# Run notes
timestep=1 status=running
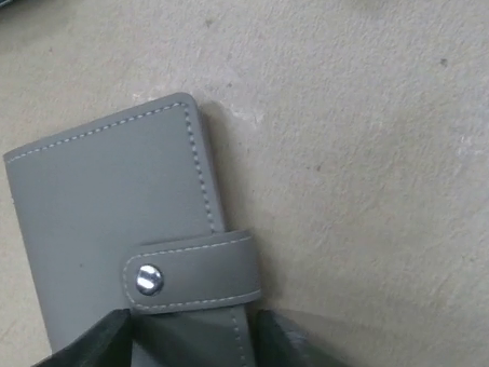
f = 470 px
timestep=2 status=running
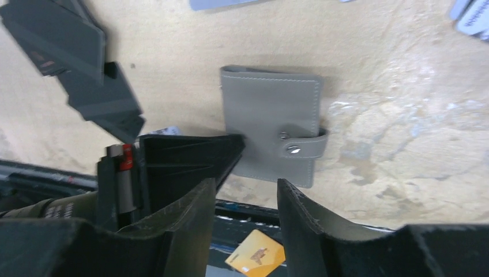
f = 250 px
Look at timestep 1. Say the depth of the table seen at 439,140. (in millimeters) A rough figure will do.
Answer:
About 125 mm.
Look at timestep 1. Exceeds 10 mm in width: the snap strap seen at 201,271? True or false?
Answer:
true
